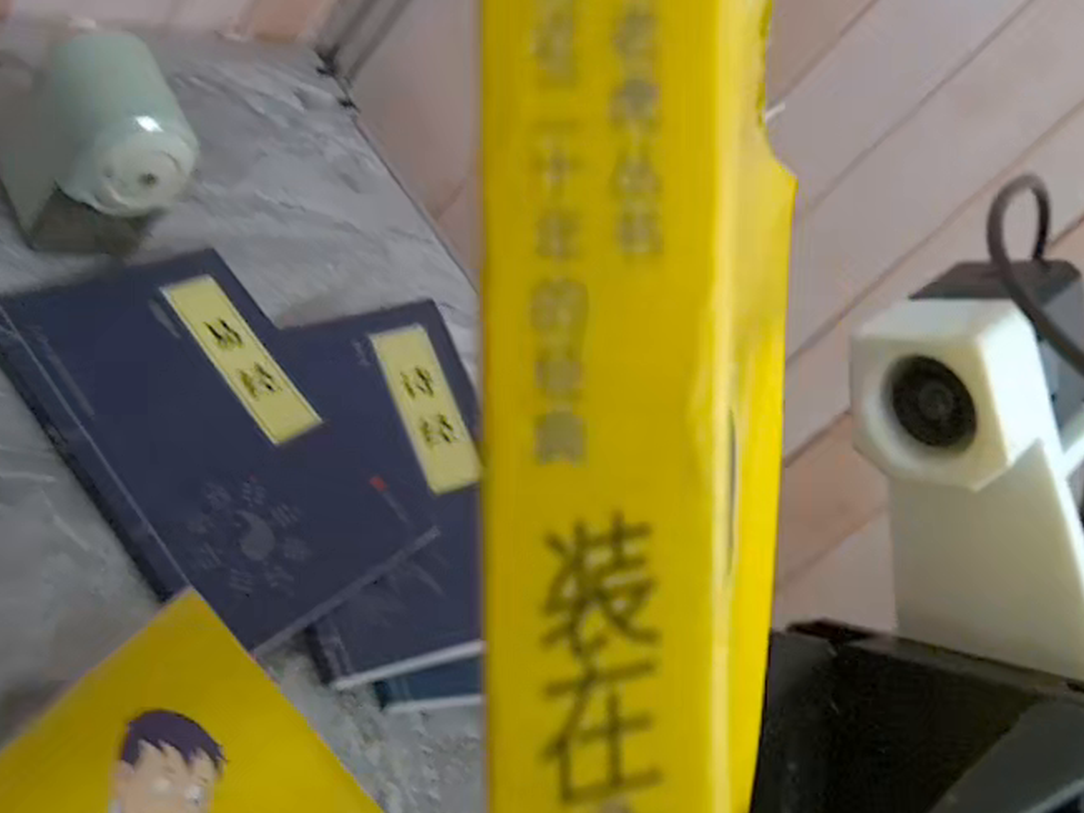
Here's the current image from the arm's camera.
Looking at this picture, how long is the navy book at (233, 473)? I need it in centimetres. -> It comes to about 17.9 cm.
